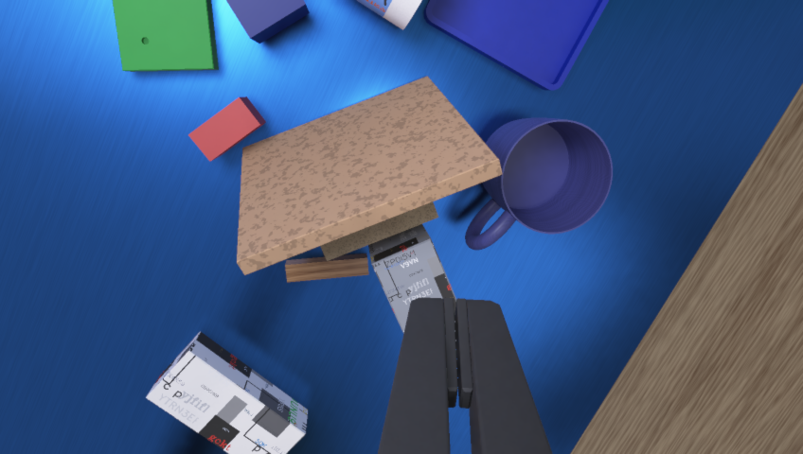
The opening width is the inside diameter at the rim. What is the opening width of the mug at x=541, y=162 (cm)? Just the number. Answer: 7.1
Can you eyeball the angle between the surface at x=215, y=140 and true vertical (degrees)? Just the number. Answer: 90
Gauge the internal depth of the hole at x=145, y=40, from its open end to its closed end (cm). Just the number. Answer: 0.3
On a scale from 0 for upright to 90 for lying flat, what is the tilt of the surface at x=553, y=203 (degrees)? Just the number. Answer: 5
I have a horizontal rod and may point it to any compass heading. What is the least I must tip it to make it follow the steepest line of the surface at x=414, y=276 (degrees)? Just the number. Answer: 0
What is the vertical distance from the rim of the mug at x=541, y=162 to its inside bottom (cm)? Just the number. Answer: 6.1
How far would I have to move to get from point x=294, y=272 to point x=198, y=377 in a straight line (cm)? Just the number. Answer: 10.0
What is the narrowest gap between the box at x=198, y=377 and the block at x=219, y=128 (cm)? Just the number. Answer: 13.5
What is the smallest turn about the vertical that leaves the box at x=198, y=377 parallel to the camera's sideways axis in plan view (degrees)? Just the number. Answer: 43
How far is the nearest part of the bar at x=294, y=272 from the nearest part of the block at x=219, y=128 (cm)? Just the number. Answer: 8.9
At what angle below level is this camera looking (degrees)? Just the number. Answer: 74
